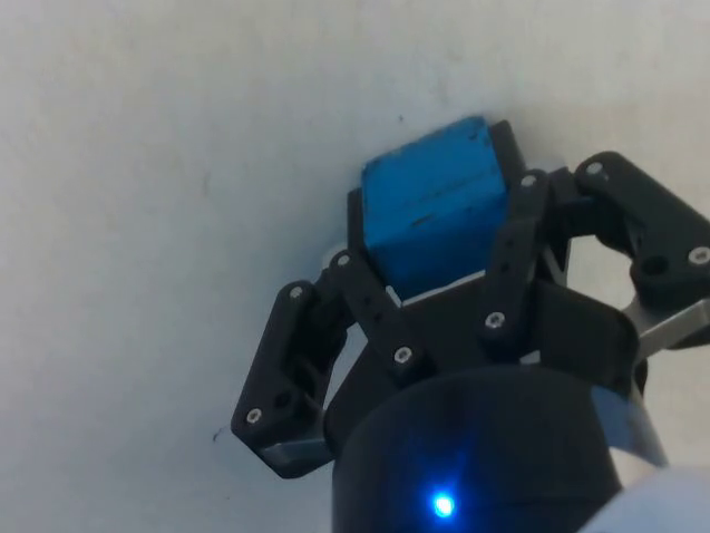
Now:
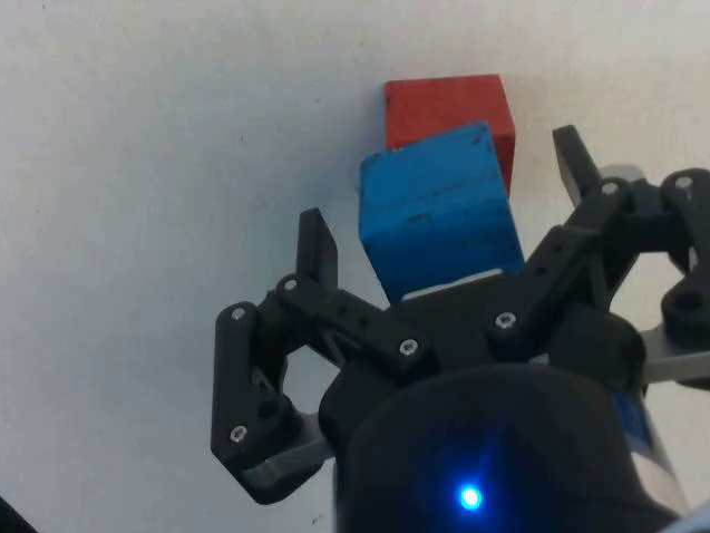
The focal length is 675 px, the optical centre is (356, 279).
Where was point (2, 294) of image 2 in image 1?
out of view
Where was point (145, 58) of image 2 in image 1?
out of view
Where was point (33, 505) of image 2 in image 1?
out of view
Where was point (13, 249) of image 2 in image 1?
out of view
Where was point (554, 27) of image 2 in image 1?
out of view
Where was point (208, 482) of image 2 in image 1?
[48, 387]
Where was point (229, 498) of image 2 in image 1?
[87, 411]
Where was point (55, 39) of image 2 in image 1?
out of view
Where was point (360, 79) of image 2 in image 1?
out of view
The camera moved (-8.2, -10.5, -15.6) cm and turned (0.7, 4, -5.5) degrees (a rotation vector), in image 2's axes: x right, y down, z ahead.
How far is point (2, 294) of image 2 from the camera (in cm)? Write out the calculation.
Same point in image 1: out of view, so can't triangulate
Depth by eye: about 37.9 cm
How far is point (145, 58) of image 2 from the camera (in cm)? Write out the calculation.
Same point in image 1: out of view, so can't triangulate
Depth by eye: about 28.6 cm
